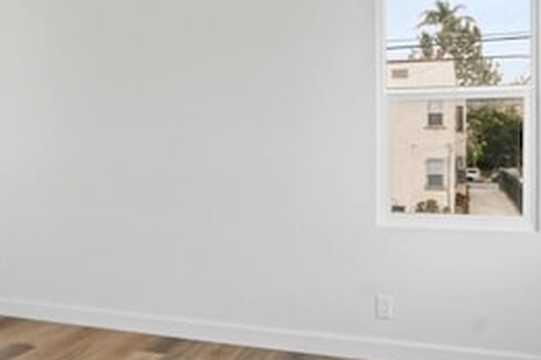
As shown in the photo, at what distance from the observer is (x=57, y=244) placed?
448 cm

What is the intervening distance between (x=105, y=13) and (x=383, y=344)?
263 centimetres

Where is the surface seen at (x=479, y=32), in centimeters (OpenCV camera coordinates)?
(109, -78, 355)

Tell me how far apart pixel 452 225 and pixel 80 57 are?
2546 millimetres

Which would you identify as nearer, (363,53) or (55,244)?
(363,53)

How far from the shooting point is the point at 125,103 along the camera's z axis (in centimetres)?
424

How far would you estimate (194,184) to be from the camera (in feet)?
13.4

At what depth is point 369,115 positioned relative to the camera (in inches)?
146

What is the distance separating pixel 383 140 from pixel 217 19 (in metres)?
1.22

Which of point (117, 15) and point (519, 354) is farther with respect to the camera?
point (117, 15)

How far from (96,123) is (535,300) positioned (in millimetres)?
2765

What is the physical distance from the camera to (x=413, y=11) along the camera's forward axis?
11.9 feet

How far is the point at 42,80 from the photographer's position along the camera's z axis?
14.6ft

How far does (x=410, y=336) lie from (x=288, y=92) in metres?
1.49

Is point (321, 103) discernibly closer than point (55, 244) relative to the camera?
Yes

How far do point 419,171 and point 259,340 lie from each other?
4.38 ft

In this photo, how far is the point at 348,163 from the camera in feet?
12.3

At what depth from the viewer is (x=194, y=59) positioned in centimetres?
405

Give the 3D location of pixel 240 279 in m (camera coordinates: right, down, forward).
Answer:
(-0.18, 0.58, 4.02)

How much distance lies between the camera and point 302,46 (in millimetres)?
3804

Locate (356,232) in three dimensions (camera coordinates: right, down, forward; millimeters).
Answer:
(469, 278, 3768)
